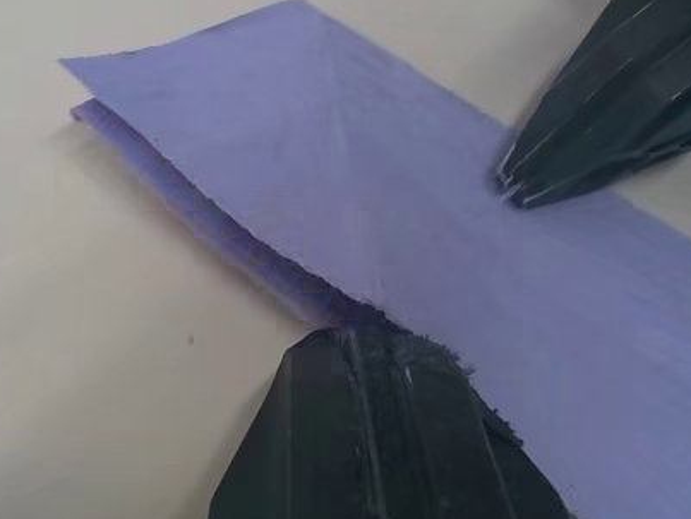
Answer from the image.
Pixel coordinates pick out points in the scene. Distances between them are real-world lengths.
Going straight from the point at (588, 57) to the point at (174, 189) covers 3 in.
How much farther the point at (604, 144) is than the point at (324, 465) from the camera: 2 in.
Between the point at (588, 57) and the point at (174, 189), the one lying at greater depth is the point at (588, 57).
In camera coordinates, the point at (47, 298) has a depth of 4 in.
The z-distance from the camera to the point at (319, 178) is 4 in.
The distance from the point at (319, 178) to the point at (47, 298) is 2 in.
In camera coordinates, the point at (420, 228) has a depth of 4 in.
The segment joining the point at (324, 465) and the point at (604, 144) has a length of 3 in.
